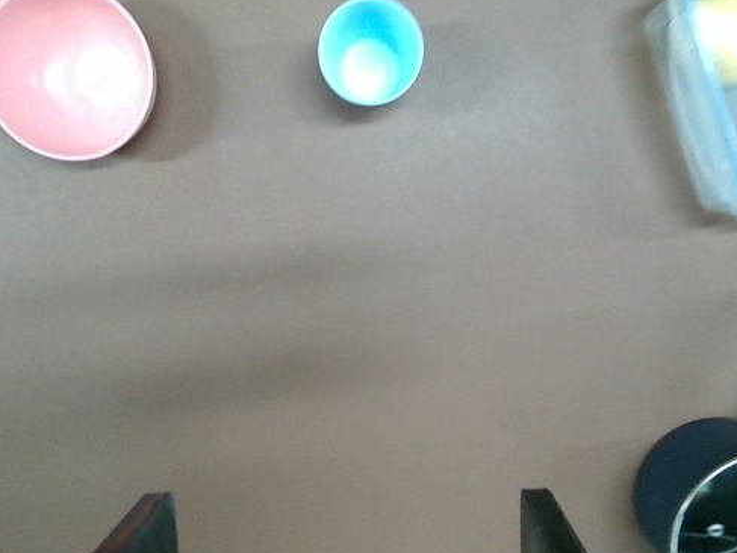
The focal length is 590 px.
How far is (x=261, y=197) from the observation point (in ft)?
1.73

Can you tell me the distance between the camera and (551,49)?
0.51m

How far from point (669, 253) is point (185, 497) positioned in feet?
1.71

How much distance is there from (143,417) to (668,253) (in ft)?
1.70

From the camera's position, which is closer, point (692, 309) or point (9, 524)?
point (692, 309)

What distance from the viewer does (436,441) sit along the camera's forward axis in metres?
0.56

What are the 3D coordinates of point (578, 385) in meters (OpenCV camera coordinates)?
(0.203, 0.105, 0.555)

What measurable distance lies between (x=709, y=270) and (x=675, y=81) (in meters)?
0.18

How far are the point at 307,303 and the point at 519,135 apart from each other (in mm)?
244

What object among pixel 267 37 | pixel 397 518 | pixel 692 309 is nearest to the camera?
pixel 267 37

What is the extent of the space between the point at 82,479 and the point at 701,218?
64.0 cm

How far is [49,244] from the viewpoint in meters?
0.54

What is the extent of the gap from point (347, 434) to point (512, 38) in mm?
391

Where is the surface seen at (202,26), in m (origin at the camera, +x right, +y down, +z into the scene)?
(-0.142, -0.213, 0.505)

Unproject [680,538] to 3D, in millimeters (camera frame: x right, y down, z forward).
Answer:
(288, 242, 523)

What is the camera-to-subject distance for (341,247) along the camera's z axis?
21.07 inches

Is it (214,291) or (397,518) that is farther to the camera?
(397,518)

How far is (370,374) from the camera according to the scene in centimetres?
55.4

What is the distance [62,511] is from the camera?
1.904 ft

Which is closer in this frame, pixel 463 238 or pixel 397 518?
pixel 463 238

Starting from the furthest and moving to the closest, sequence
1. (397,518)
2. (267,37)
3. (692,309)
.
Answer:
(397,518), (692,309), (267,37)

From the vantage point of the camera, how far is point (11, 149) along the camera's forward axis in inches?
20.59

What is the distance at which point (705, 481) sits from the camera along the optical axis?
47.8cm
